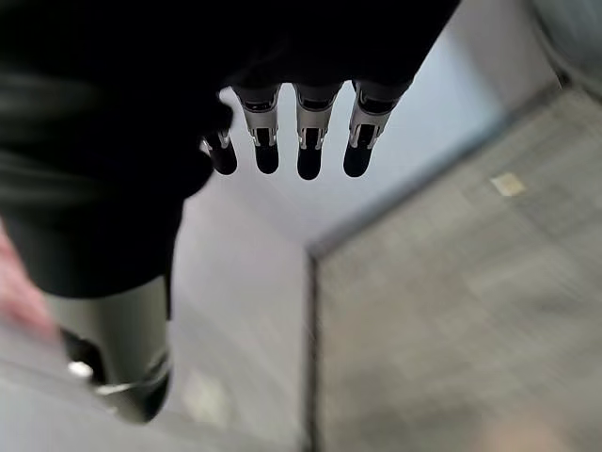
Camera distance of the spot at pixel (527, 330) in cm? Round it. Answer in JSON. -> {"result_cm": 60}
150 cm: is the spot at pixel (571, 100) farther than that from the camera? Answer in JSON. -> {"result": false}
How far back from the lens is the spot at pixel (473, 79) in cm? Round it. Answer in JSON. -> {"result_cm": 92}
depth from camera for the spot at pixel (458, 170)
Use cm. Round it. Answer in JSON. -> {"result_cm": 99}
